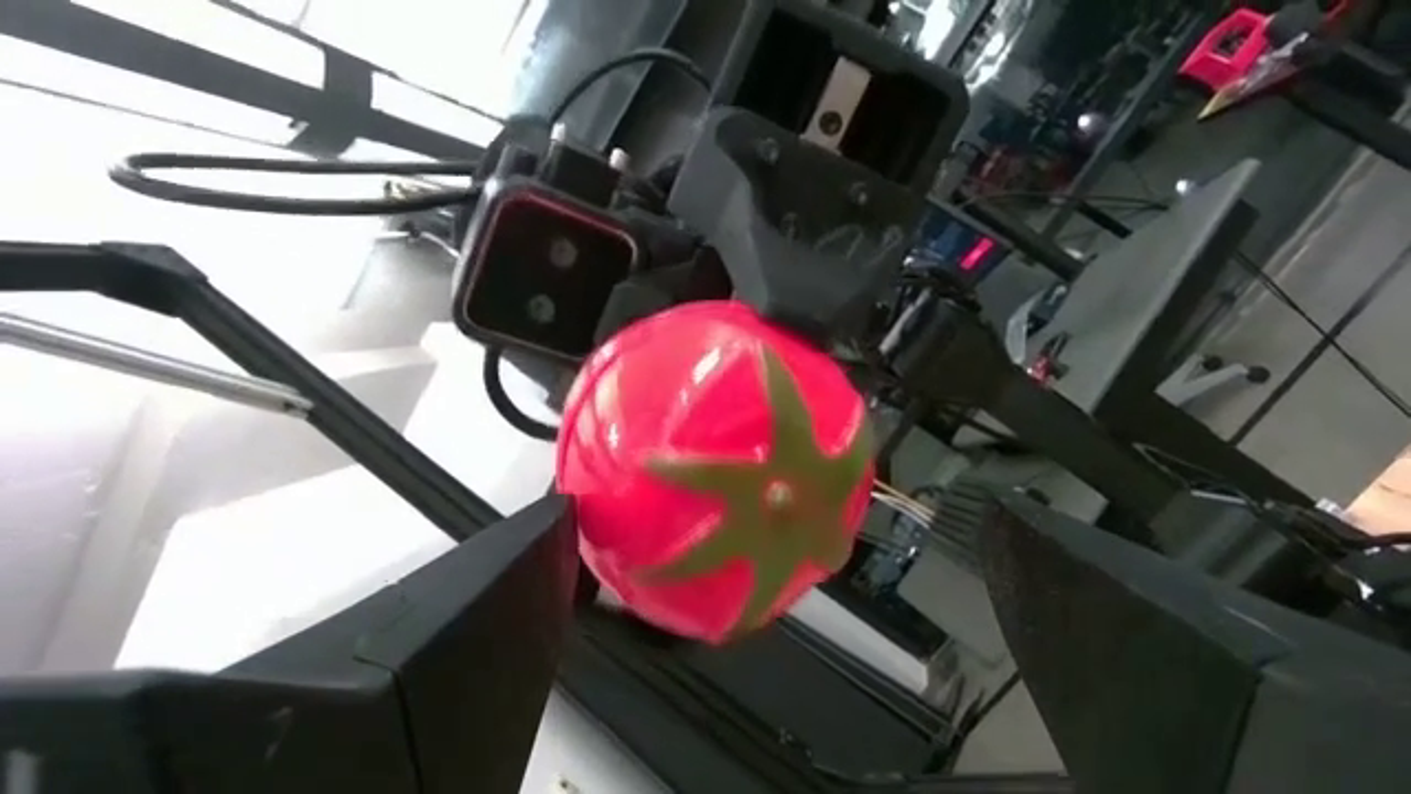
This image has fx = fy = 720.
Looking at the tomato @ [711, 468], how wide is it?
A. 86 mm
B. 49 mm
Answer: B
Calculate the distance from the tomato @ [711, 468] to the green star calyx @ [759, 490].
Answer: 8 mm.
